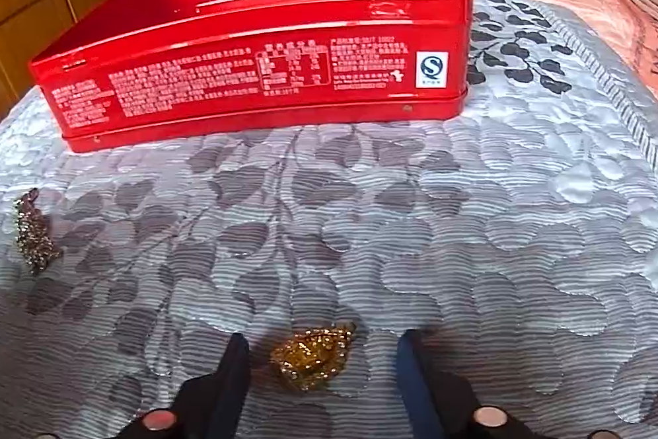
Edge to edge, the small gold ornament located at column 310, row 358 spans 0.017 metres.
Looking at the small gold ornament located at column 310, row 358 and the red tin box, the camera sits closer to the small gold ornament.
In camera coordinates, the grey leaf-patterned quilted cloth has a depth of 0.139 metres.
